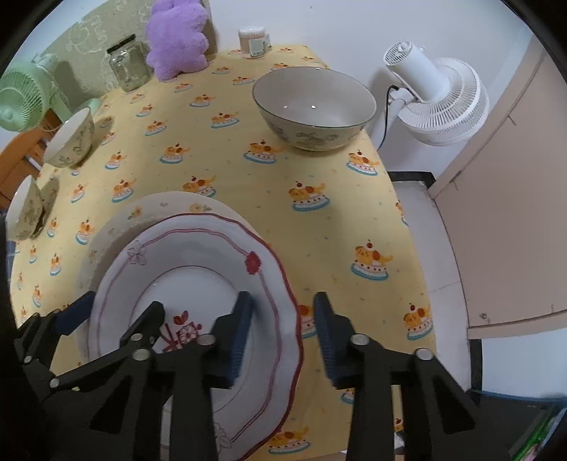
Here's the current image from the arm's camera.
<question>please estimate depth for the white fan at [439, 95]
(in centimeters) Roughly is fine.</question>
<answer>32</answer>
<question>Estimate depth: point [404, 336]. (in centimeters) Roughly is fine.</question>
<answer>17</answer>
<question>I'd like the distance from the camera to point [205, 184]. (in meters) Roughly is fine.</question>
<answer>0.22</answer>
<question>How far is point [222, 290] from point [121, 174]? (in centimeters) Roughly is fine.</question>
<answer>24</answer>
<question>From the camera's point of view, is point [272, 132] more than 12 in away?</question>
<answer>no</answer>
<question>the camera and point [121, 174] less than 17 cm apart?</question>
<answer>no</answer>
